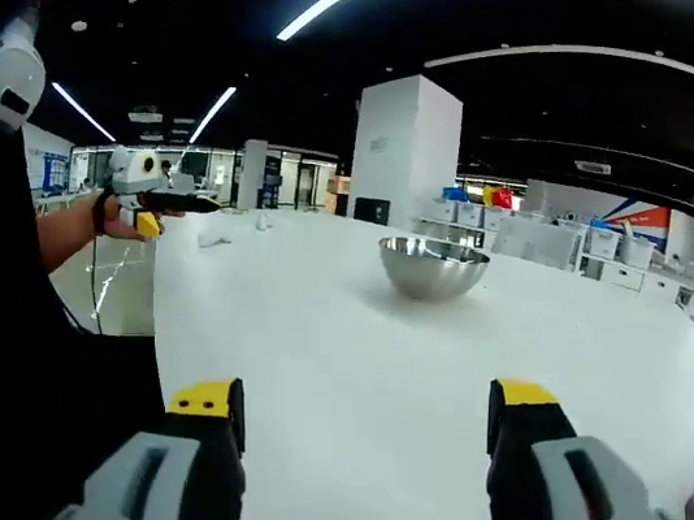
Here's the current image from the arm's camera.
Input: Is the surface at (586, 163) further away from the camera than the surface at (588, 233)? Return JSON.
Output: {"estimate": true}
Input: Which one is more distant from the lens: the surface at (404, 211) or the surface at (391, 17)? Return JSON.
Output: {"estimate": "surface at (404, 211)"}
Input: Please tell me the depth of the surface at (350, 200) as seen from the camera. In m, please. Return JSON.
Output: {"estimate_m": 3.78}
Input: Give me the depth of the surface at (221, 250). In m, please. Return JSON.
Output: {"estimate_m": 0.66}
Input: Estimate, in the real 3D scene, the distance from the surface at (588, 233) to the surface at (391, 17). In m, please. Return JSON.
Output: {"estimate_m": 2.75}
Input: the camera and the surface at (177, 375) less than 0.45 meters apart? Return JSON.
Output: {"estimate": true}
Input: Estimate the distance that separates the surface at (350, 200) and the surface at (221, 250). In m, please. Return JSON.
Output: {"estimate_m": 3.24}
